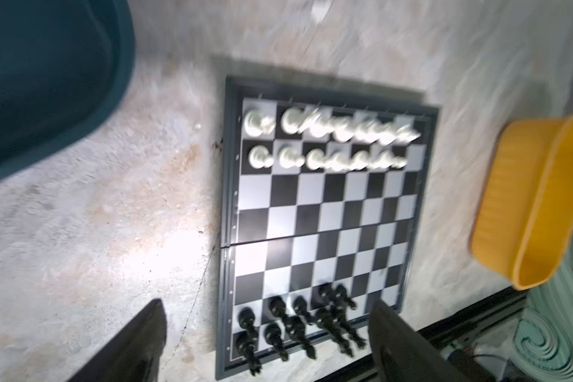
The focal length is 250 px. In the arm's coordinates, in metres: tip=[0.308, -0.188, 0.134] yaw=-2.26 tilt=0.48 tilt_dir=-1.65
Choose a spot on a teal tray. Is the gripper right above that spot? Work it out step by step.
Teal tray: at (15, 59)
Spot straight below the gripper: (202, 205)
Error right in the picture ≈ -0.103 m
Error up in the picture ≈ 0.099 m
Picture right, in the arm's axes = (cos(yaw), sin(yaw)) = (cos(-2.26), sin(-2.26)) = (-0.636, -0.772)
Picture up, in the arm's axes = (-sin(yaw), cos(yaw)) = (0.772, -0.636)
Move = error right × picture right + error up × picture up = -0.103 × (-0.636, -0.772) + 0.099 × (0.772, -0.636) = (0.142, 0.017) m
Goal = tip + move = (0.308, -0.188) + (0.142, 0.017) = (0.450, -0.171) m
Length of the move = √(0.142² + 0.017²) = 0.143 m
Lined up (within 0.02 m)? 0.143 ≥ 0.02, so no
